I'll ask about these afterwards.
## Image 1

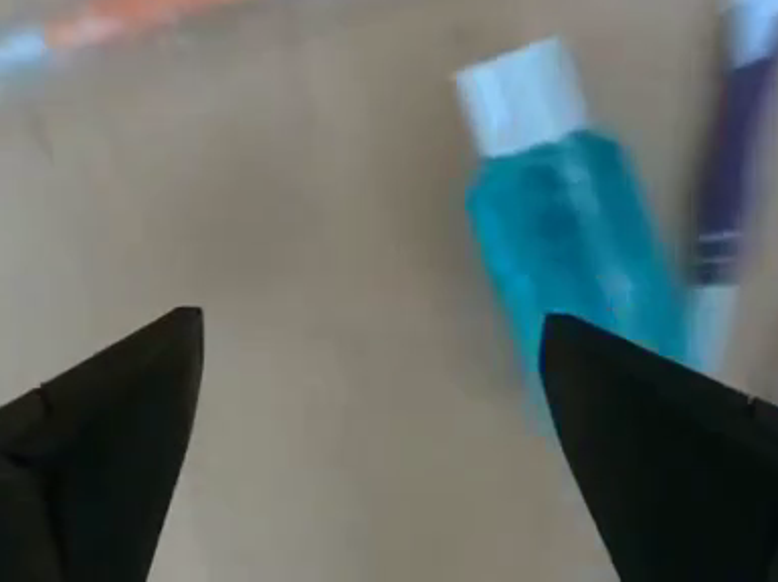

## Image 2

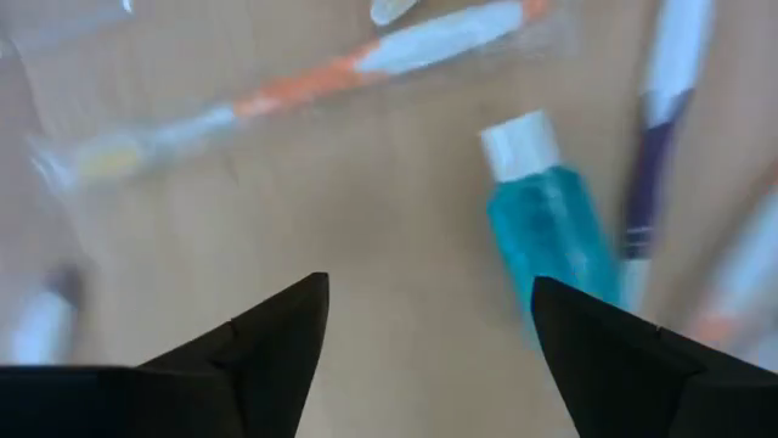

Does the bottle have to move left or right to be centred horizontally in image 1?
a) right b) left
b
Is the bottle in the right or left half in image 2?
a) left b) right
b
